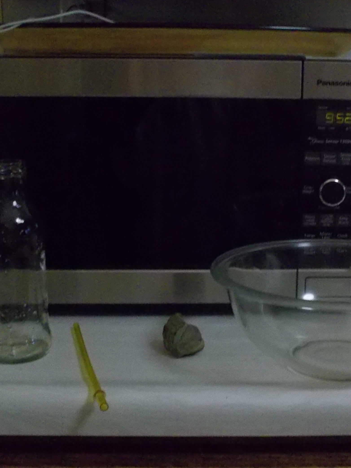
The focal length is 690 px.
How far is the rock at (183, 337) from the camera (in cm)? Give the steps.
Opposite edges: (178, 312), (178, 357)
True size ≈ 4.6 cm
Size in pixels = 357 − 312 = 45 px
Depth = focal length × true size / size in pixels = 690 × 4.6 / 45 = 70.5 cm
